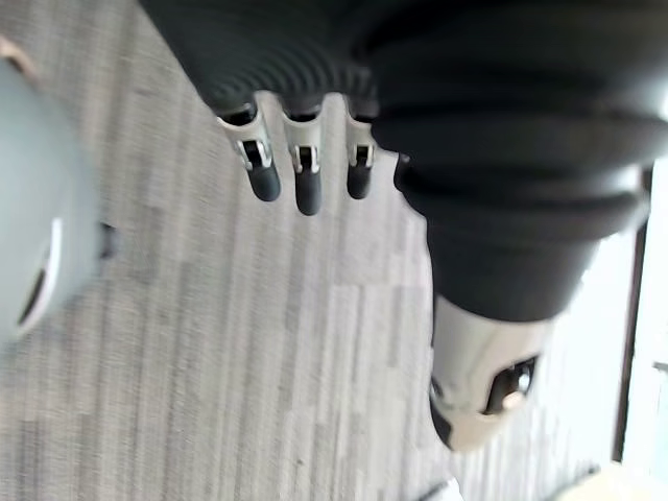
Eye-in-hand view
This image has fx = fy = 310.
Q1. Has the spot at [34, 37] got more than 0.25 m of space between it and the camera? Answer yes or no.
A1. Yes.

Q2. Has the spot at [243, 260] got more than 0.8 m of space between it and the camera? Answer yes or no.
A2. No.

Q3. Has the spot at [636, 85] got more than 0.09 m of space between it and the camera? Answer yes or no.
A3. No.

Q4. Has the spot at [388, 358] got more than 0.39 m of space between it and the camera? Answer yes or no.
A4. Yes.

